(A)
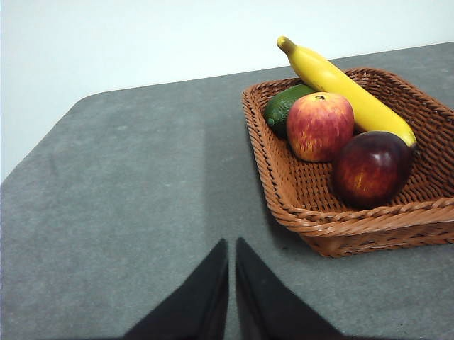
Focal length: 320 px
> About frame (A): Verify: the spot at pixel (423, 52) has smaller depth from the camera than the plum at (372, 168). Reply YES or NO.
NO.
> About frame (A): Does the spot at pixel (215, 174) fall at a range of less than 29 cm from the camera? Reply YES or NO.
NO.
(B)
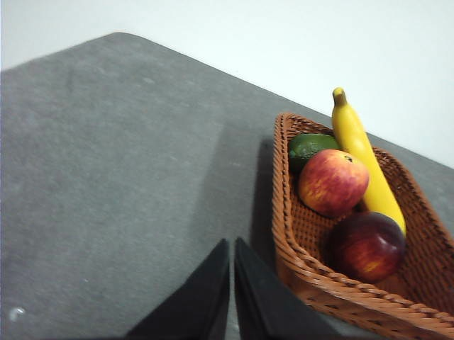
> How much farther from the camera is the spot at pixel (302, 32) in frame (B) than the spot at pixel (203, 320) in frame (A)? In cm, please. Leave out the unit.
57.8
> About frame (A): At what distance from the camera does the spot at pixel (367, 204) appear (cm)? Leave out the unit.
26.9
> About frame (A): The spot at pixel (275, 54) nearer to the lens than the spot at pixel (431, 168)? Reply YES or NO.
NO.
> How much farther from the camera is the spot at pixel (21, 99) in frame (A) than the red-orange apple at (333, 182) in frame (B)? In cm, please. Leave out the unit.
36.6
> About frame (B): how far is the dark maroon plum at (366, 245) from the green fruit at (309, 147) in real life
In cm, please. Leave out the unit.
15.4
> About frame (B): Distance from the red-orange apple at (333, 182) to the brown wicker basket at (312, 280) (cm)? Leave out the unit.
14.2
